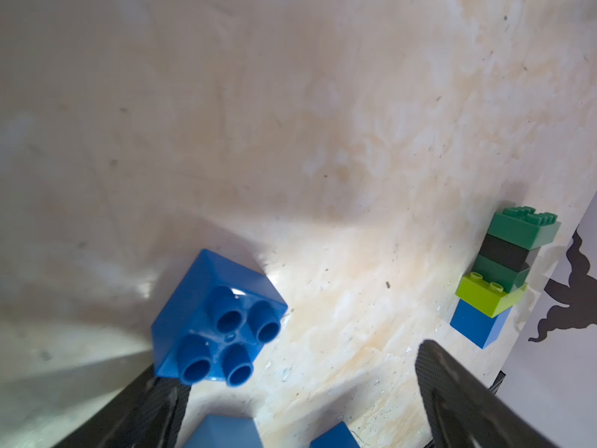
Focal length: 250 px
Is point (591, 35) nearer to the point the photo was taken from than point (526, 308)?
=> yes
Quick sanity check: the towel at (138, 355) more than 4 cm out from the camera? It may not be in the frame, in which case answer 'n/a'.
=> n/a
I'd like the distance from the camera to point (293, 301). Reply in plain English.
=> 12 cm from the camera.
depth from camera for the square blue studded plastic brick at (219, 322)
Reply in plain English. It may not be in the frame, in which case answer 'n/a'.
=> The square blue studded plastic brick at (219, 322) sits about 8 cm away.
